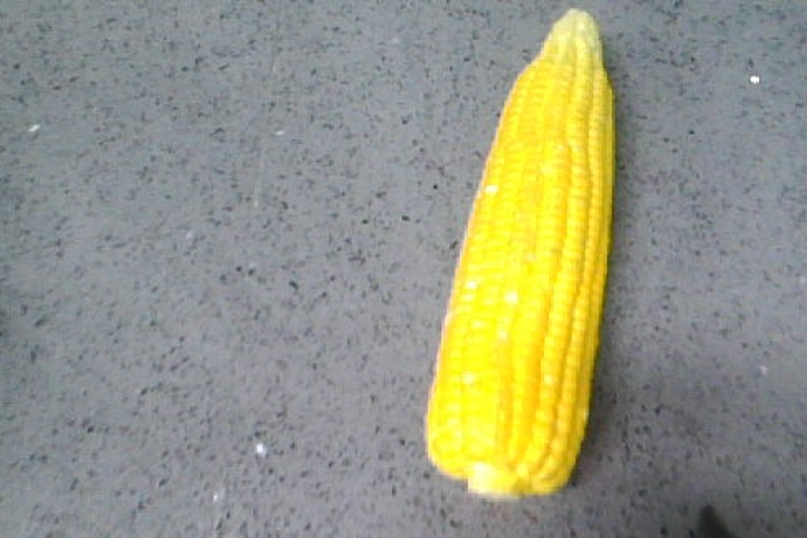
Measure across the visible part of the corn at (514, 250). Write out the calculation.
Actual span ≈ 4.8 cm
Edges: (465, 243), (606, 263)
Span in pixels = √((606 - 465)² + (263 - 243)²) = 142 px
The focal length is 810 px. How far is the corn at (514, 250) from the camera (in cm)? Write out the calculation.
Distance from the camera = focal length · actual span / span in pixels = 810 · 4.8 / 142 = 27.4 cm
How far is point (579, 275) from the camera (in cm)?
26.5
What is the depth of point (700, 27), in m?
0.338
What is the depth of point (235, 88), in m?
0.338
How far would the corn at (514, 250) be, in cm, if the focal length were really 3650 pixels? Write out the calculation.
Distance from the camera = focal length · actual span / span in pixels = 3650 · 4.8 / 142 = 123.4 cm
